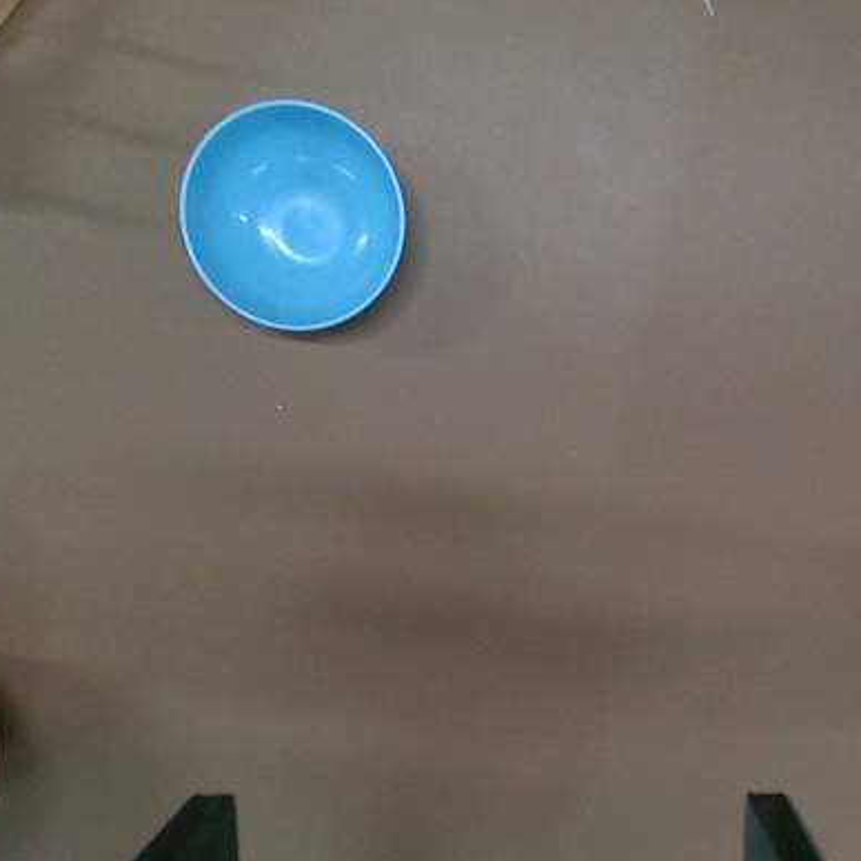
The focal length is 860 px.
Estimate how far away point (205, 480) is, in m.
0.60
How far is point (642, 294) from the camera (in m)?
0.59
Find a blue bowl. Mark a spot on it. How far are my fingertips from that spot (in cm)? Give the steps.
Where the fingertips would meet: at (494, 812), depth ≈ 16.4 cm
Blue bowl: at (291, 198), depth ≈ 54.7 cm
Ahead = object depth − fingertip depth = 54.7 − 16.4 = 38.3 cm
Right of the fingertips ≈ -15.4 cm
Down from the fingertips ≈ -24.7 cm
Straight-line distance = √(ahead² + right² + down²) = √(38.3² + (-15.4)² + (-24.7)²) = 48.1 cm
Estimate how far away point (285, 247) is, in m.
0.56
